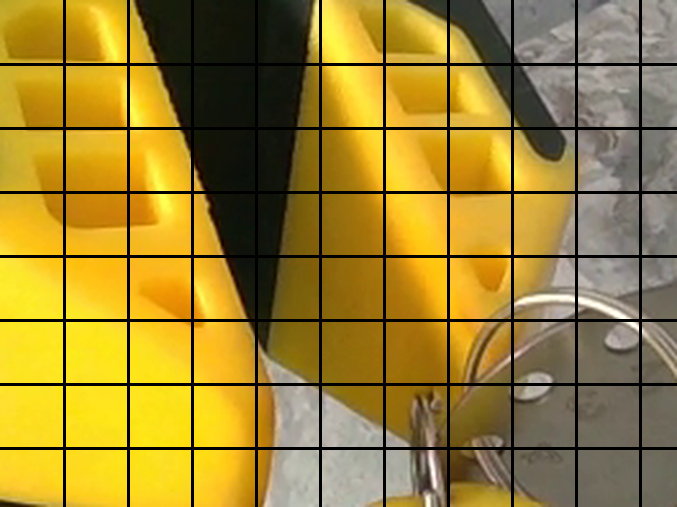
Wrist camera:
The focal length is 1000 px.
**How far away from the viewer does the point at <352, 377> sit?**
Approx. 0.130 meters

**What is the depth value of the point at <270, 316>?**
Approx. 0.157 meters

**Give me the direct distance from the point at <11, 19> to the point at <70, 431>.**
Approx. 0.046 meters

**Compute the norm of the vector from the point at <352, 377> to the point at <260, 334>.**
Approx. 0.035 meters

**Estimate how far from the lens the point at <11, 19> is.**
Approx. 0.110 meters

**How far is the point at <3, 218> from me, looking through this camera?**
Approx. 0.089 meters

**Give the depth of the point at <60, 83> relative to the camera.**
Approx. 0.104 meters

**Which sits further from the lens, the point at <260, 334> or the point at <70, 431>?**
The point at <260, 334>

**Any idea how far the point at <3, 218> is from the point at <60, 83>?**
Approx. 0.021 meters

